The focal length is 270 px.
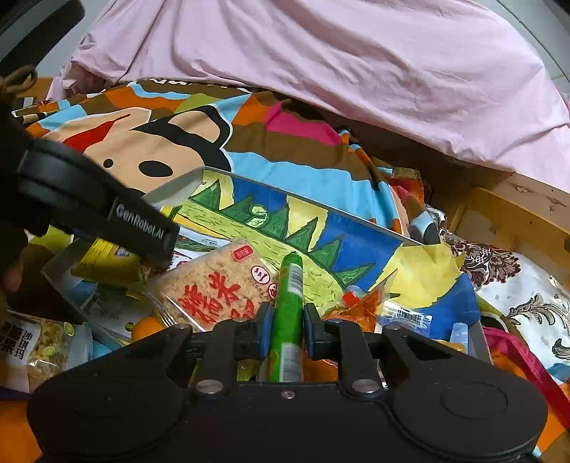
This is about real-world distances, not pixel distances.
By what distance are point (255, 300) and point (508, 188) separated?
1.841 ft

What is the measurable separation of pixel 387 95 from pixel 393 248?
1.105ft

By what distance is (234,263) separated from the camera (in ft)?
0.621

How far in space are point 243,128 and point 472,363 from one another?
1.392 ft

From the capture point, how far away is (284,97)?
46.9 cm

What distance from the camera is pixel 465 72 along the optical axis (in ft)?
1.230

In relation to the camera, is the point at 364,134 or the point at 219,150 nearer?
the point at 219,150

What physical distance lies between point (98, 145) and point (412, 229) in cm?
47.9

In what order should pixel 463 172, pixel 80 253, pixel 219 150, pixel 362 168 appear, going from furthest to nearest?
pixel 463 172
pixel 362 168
pixel 219 150
pixel 80 253

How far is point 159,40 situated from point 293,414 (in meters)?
0.825

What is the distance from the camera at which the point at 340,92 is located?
45.4 centimetres

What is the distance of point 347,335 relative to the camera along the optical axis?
3.47 inches

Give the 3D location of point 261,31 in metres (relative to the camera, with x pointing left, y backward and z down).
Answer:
(0.063, -0.464, -0.492)

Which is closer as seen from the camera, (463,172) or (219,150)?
(219,150)

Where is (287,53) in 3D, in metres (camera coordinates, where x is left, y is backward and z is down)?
(0.003, -0.459, -0.409)

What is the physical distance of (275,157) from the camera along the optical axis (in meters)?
0.383

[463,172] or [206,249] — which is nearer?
[206,249]

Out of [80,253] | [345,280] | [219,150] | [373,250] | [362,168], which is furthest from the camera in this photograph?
[362,168]

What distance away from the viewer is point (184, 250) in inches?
8.39

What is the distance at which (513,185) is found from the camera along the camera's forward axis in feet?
1.306

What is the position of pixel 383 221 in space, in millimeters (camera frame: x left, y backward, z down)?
(-140, -375, -36)

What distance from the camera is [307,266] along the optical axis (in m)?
0.270

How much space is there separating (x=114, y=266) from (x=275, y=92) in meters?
0.460
